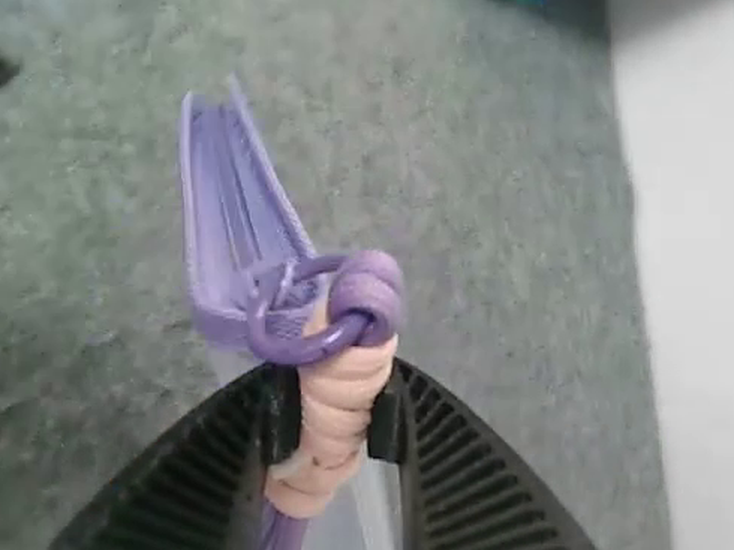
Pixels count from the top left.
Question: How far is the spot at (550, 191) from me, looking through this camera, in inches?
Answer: About 17.3 in

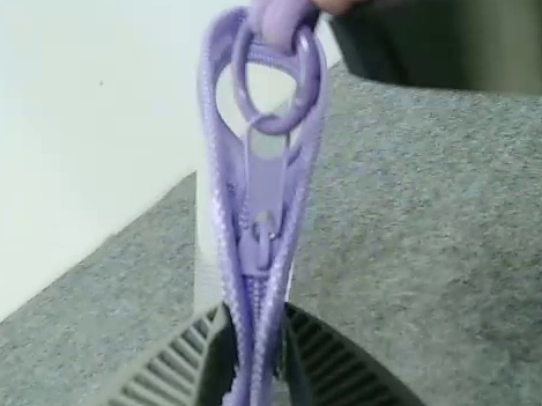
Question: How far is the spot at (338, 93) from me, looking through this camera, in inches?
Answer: About 24.5 in

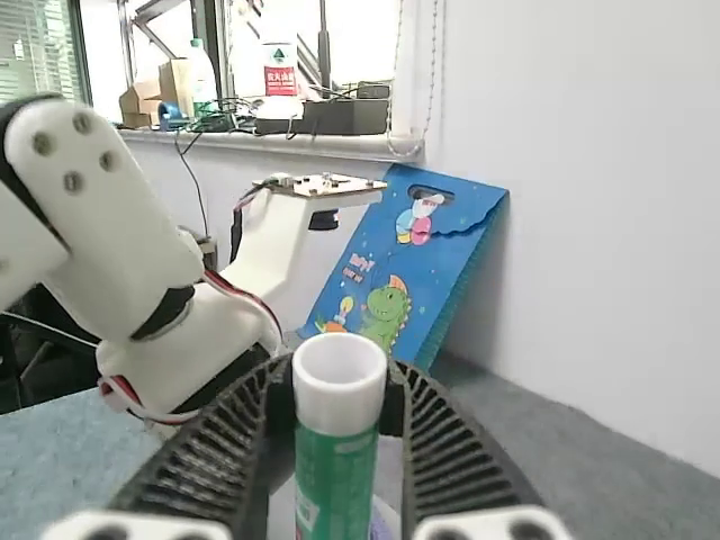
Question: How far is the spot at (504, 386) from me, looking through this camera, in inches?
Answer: About 23.2 in

